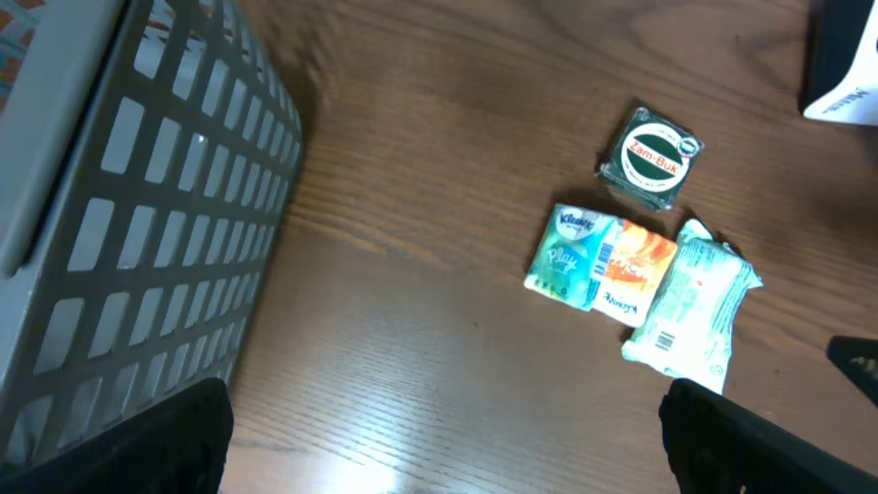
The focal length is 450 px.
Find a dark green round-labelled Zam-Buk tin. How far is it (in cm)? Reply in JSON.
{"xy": [656, 150], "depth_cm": 36.0}
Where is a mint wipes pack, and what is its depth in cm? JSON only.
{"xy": [580, 235], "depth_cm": 34.2}
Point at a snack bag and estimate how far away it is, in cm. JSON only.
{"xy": [681, 342], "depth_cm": 34.8}
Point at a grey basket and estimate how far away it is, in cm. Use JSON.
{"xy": [141, 214], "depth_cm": 18.0}
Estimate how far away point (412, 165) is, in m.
0.386
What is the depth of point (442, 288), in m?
0.381
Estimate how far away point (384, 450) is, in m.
0.376
